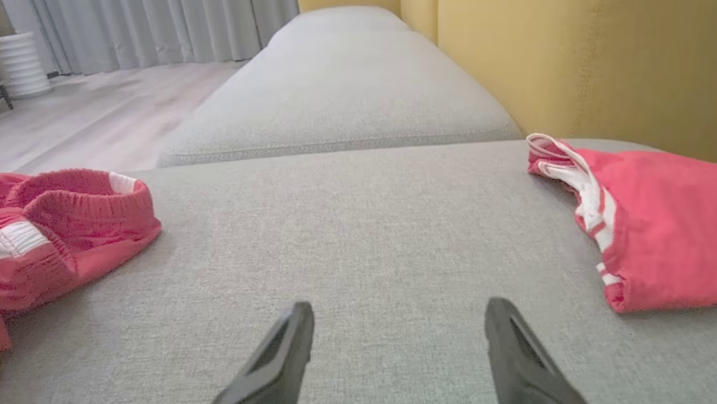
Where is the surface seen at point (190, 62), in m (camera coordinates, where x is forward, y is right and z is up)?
(3.752, -1.325, 1.083)

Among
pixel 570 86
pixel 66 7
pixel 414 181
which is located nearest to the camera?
pixel 414 181

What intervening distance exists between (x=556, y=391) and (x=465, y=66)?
3.822 ft

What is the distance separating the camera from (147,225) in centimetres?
29.1

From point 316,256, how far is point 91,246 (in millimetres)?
135

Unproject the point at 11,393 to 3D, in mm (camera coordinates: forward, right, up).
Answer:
(195, -161, -88)

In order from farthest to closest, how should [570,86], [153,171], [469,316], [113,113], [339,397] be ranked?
[113,113] → [570,86] → [153,171] → [469,316] → [339,397]

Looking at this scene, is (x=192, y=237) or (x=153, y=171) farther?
(x=153, y=171)

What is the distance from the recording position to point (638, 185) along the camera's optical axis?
0.266 m

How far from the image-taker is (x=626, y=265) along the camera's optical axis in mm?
206

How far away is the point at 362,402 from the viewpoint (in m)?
0.175

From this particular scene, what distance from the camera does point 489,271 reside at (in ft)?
0.805

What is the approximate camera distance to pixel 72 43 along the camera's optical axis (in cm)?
366.4

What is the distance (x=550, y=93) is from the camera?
2.078 feet

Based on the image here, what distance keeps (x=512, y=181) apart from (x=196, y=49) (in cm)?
381.3

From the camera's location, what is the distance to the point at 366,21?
187.3 centimetres

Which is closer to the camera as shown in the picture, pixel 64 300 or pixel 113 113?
pixel 64 300

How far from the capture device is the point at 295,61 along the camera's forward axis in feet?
3.425

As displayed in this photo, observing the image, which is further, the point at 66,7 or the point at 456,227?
the point at 66,7

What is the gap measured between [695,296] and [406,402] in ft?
0.510

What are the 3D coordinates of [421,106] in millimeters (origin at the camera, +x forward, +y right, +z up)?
(691, 97, 145)

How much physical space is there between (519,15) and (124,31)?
144.97 inches

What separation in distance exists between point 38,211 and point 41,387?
0.365 feet
